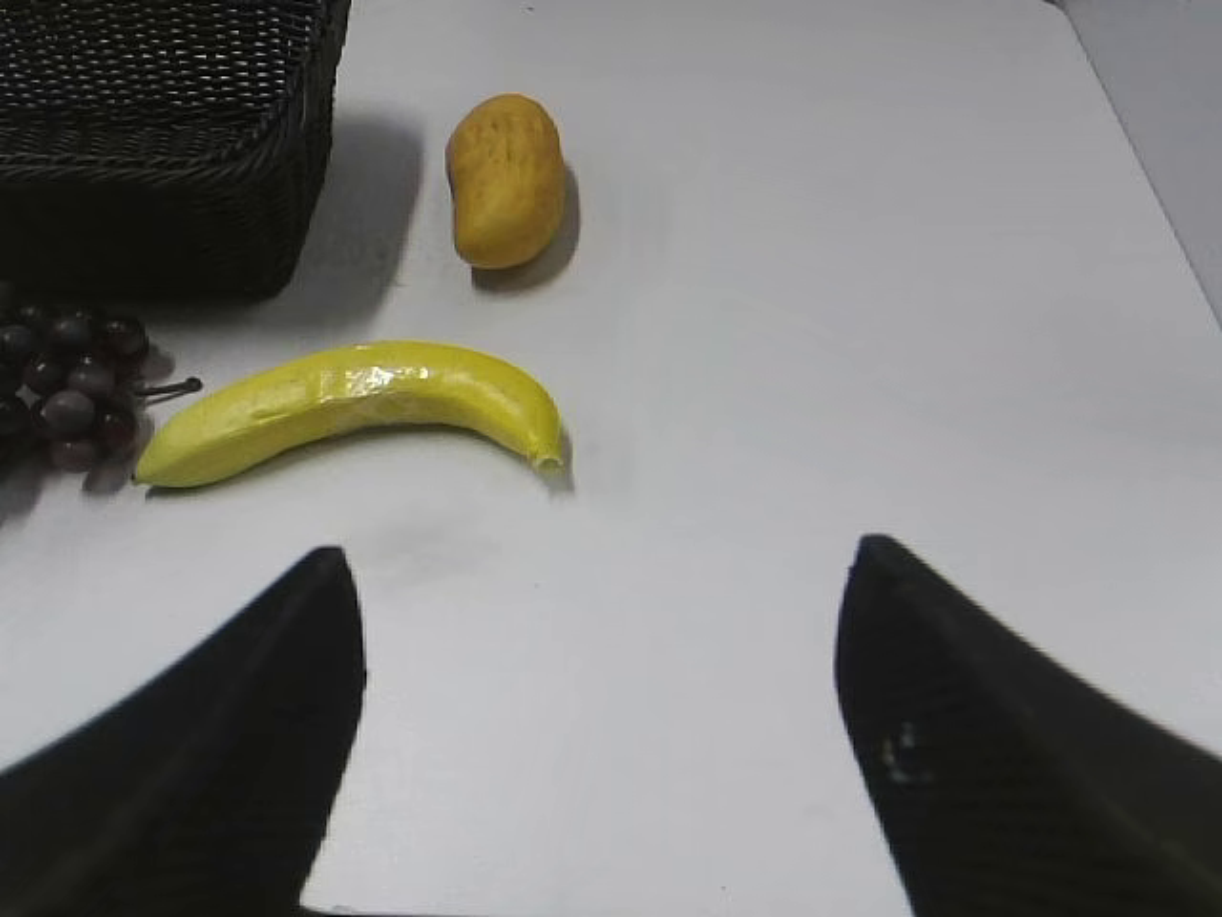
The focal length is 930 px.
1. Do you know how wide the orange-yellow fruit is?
0.055 meters
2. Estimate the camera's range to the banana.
0.374 meters
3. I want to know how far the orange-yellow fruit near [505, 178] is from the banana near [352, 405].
0.130 meters
